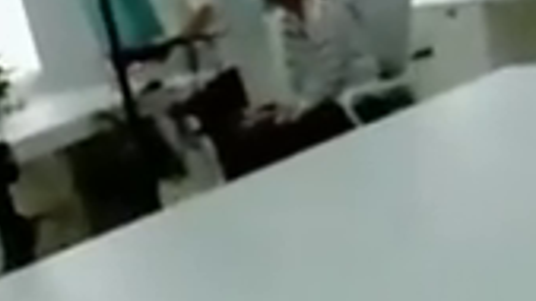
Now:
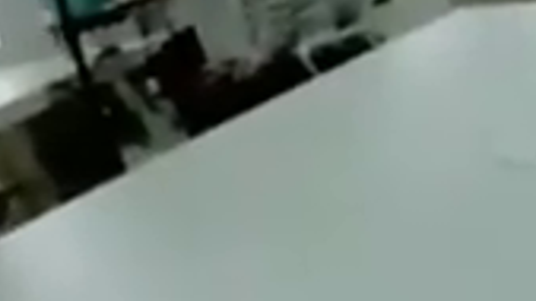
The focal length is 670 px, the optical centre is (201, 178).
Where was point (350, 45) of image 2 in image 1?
[393, 98]
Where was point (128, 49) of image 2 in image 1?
[172, 84]
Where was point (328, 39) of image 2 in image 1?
[371, 90]
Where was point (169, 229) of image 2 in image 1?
[220, 260]
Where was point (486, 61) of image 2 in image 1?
[532, 119]
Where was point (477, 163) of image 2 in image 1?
[523, 215]
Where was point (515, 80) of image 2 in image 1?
out of view
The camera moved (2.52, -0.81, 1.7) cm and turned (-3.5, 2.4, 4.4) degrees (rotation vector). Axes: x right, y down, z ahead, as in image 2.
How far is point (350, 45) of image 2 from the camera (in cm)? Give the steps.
Same point in image 1: (393, 98)
Lens distortion: too large to triangulate
Depth by eye ≈ 222.2 cm
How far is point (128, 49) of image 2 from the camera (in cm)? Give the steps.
Same point in image 1: (172, 84)
Lens distortion: small
With the camera's turn undone = (172, 84) rotated by (3.5, -2.4, -4.4) degrees = (135, 45)
Shift in x = 135 - 128 = 7 px, too small to triangulate
Depth by eye ≈ 222.0 cm
